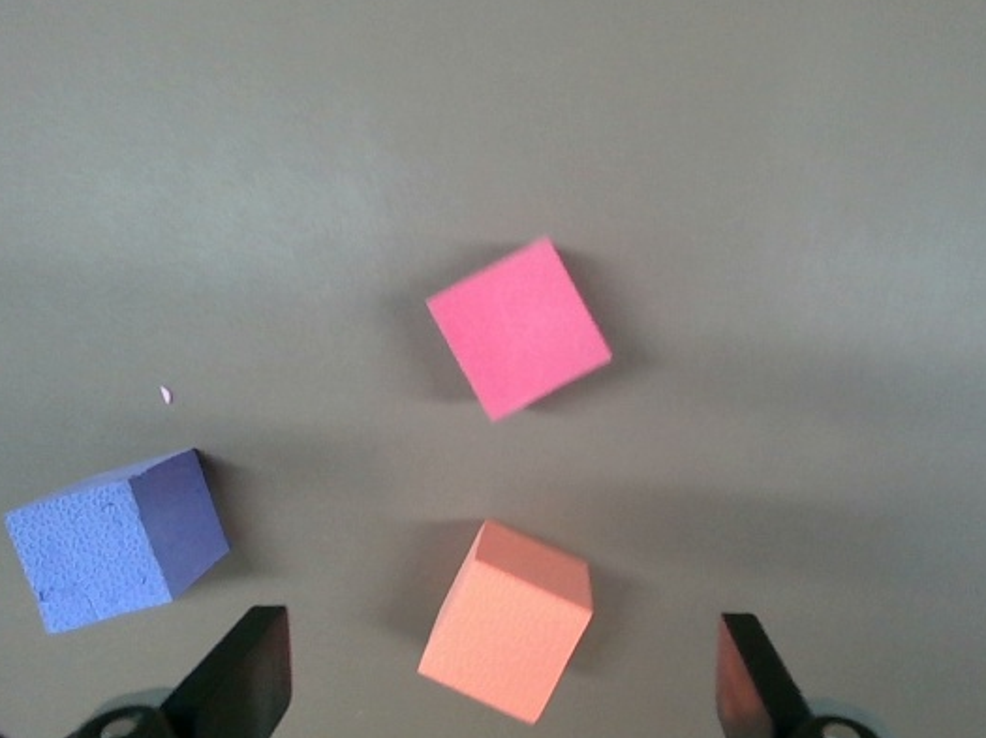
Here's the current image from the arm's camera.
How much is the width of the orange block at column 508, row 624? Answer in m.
About 0.06 m, judging by the image.
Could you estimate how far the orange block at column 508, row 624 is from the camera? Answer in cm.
About 32 cm from the camera.
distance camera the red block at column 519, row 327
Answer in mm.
It's about 311 mm away.
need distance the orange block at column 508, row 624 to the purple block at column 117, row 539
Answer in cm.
Just about 18 cm.
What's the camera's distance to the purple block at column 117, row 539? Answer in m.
0.32 m.
